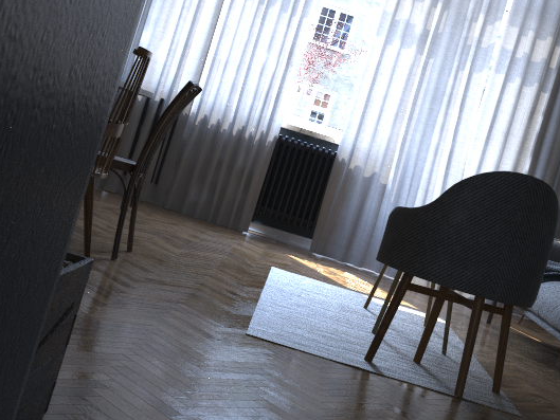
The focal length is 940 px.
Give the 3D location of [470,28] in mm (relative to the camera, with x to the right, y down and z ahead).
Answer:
(1352, -1292, 6526)

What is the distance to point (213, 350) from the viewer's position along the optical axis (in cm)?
291

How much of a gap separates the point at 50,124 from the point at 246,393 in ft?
5.30

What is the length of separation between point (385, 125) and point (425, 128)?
28cm

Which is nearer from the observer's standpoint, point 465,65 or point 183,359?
point 183,359

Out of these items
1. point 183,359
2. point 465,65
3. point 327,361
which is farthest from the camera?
point 465,65

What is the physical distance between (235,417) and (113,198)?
168 inches

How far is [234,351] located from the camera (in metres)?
2.97

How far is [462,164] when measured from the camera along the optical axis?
21.7 ft

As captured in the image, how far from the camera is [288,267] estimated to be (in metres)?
5.51

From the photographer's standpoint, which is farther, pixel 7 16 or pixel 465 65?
pixel 465 65

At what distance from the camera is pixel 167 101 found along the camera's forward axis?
6659 millimetres

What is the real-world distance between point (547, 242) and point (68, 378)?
6.04 feet

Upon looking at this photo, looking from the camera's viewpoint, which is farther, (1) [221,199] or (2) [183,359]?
(1) [221,199]

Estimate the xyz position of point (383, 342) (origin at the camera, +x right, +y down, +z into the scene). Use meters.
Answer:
(0.43, 0.55, 3.91)

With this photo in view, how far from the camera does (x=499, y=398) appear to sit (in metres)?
3.45

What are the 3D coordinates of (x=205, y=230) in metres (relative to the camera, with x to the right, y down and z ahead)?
(-0.48, 0.13, 6.16)

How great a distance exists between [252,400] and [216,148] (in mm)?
4282

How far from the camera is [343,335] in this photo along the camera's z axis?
12.4 ft

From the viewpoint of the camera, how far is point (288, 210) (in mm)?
6879

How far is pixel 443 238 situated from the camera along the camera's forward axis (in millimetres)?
3256

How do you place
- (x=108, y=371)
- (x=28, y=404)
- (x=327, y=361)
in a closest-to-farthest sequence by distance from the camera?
1. (x=28, y=404)
2. (x=108, y=371)
3. (x=327, y=361)

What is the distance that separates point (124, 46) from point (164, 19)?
18.2 ft
